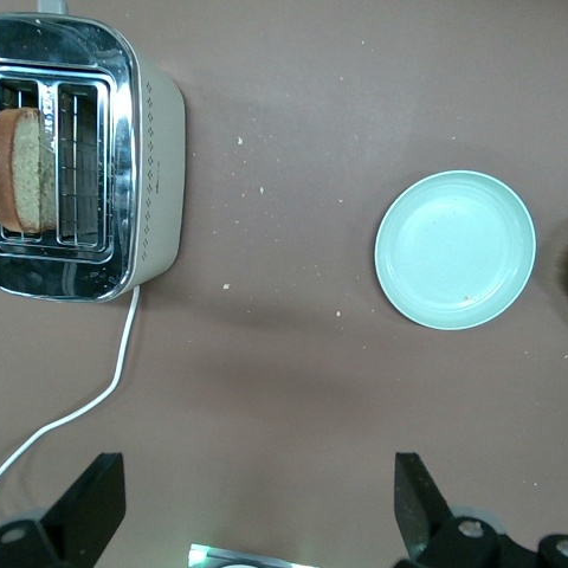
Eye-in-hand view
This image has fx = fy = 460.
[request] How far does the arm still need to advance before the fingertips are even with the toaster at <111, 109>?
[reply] It's 246 millimeters.
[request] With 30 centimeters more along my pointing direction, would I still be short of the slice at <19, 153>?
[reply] No.
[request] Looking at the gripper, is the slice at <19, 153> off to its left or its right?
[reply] Pretty sure it's left.
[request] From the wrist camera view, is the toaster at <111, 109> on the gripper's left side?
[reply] Yes.
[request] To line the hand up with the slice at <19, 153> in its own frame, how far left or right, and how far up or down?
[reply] The in-plane displacement from the gripper axis to the slice at <19, 153> amounts to 208 millimeters left and 153 millimeters up.
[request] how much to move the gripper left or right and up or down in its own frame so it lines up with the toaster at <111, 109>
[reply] Move the gripper 144 millimeters left and 196 millimeters up.
